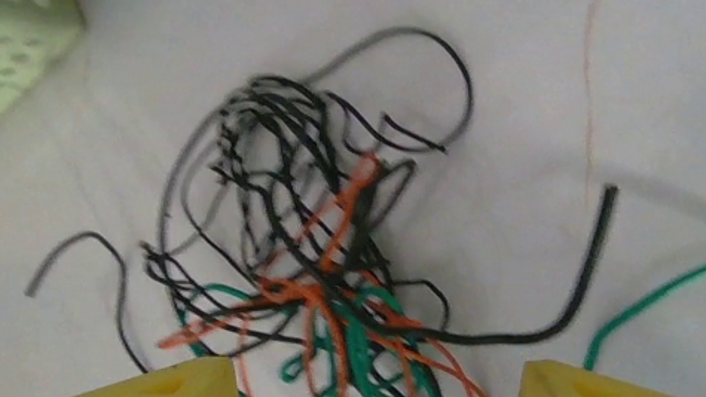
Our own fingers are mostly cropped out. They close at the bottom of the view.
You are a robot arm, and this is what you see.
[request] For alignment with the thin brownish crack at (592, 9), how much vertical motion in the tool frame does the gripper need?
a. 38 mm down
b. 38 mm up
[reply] b
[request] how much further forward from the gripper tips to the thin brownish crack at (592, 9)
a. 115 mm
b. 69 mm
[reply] a
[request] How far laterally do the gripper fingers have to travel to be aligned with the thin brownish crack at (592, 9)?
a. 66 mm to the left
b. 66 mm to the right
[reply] b
